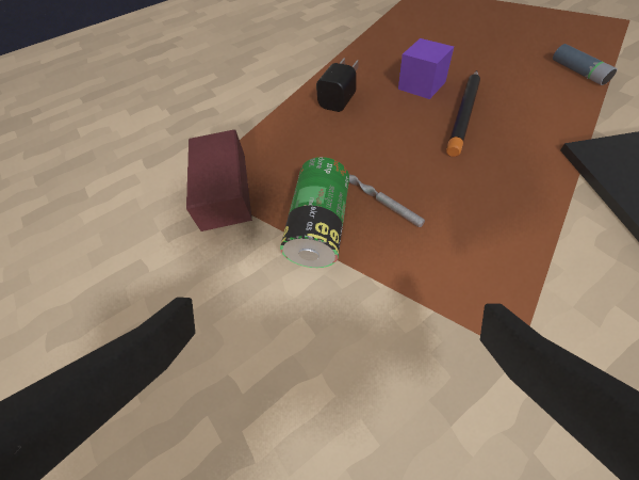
How far is the plug at 337,85 from where the picture was taken (centimeters)? Round it. Reply in plain English.
Answer: The camera is 26 cm from the plug at 337,85.
For this image, is the camera closer to the spot at 520,79 or not, when compared with the block at 217,181? True or false?
Answer: False
Report the depth value at the pen at 463,116. (in centimeters) Round it. Reply in plain English.
Answer: Around 25 cm.
Find the depth of the battery at 316,213. (in centimeters) Round it. Reply in plain English.
Answer: Around 18 cm.
What's the z-distance of the spot at 220,214 from the camera (centimeters)? Round it. Reply in plain English.
Answer: It's roughly 21 cm from the lens.
Estimate depth: the spot at 38,169. (in centimeters) Round it. Reply in plain English.
Answer: The camera is 27 cm from the spot at 38,169.
The spot at 605,30 vs the spot at 124,21, which is nearer the lens? Reply in plain English.
Answer: Closer: the spot at 605,30
How much distance separates the camera from the spot at 293,115 (centimeters)? Round it. Reply in plain English.
Answer: Approximately 28 cm.
